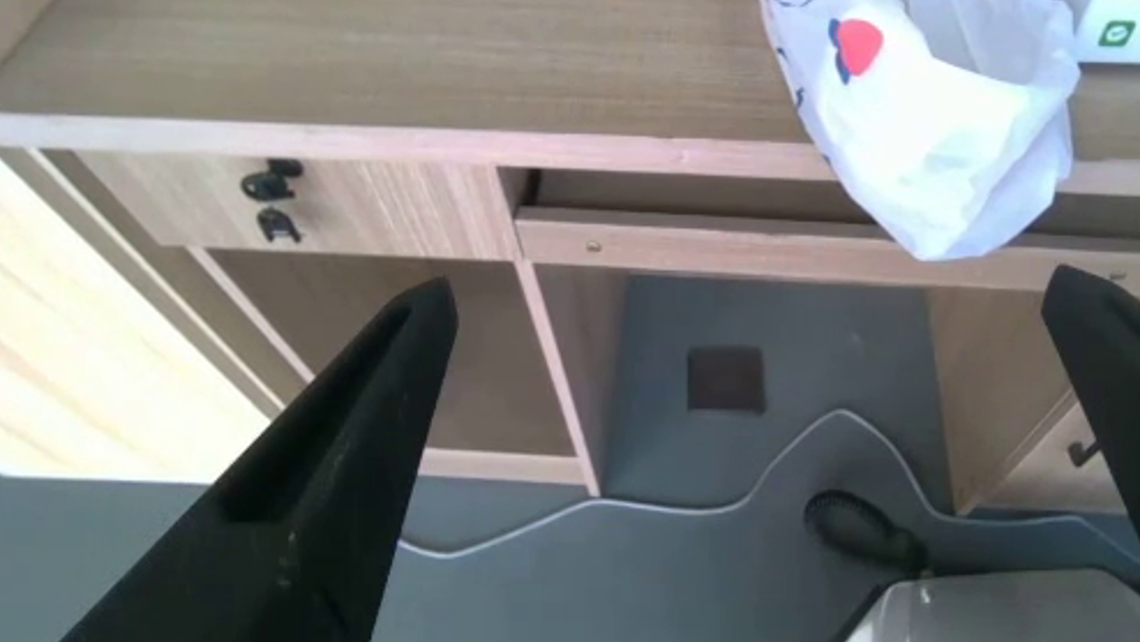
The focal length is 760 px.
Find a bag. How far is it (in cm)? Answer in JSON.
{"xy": [931, 86], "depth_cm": 33.0}
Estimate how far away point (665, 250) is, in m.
0.557
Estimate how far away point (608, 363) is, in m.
1.042
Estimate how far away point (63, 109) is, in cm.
46.0
